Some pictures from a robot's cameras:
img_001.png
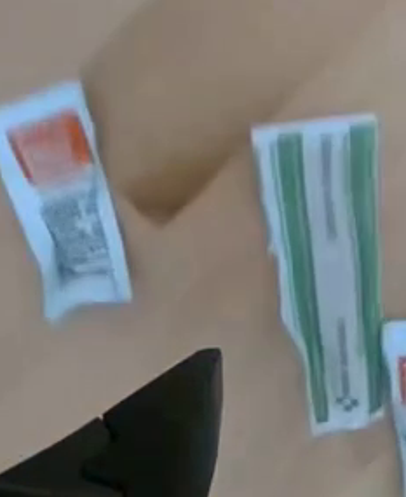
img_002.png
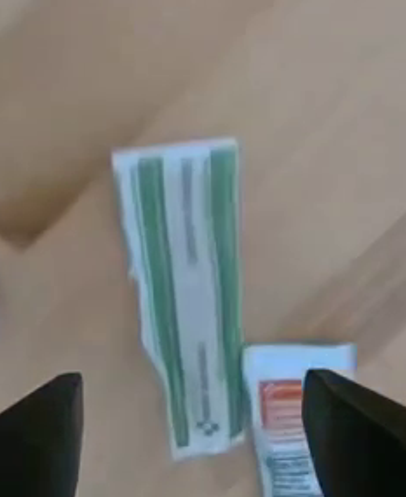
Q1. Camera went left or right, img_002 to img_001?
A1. left

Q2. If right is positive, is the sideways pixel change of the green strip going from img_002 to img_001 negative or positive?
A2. positive

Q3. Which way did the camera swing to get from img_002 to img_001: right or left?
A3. left

